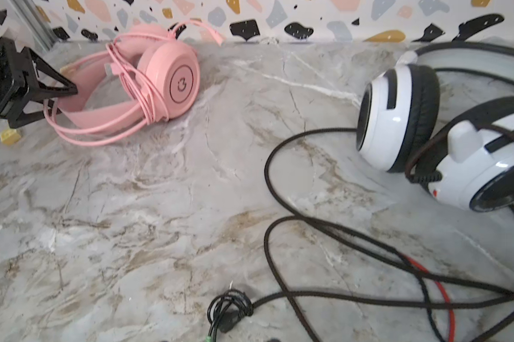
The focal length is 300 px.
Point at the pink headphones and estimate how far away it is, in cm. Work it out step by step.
Location: (161, 83)
Opposite edges: (112, 41), (158, 120)
Size in the image = sqrt((158 - 112)**2 + (120 - 41)**2) = 91 px
Physical size ~ 13.6 cm
Distance from the camera = focal length * physical size / size in the image = 300 * 13.6 / 91 = 44.8 cm
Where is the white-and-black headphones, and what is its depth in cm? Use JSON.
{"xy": [477, 172], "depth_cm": 23.6}
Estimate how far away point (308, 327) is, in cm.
26.9
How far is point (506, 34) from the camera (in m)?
0.417
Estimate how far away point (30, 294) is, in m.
0.362
